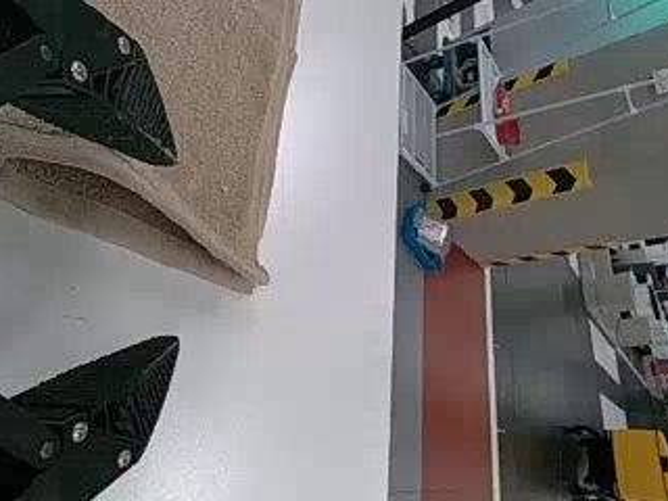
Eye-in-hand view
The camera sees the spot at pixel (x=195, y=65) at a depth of twenty-nine centimetres.
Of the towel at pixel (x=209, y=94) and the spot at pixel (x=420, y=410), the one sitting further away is the spot at pixel (x=420, y=410).
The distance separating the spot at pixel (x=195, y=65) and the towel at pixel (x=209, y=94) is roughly two centimetres.
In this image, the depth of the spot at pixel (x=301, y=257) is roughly thirty-four centimetres.
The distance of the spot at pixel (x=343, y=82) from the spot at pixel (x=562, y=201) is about two hundred two centimetres.
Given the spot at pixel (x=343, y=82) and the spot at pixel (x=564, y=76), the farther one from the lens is the spot at pixel (x=564, y=76).
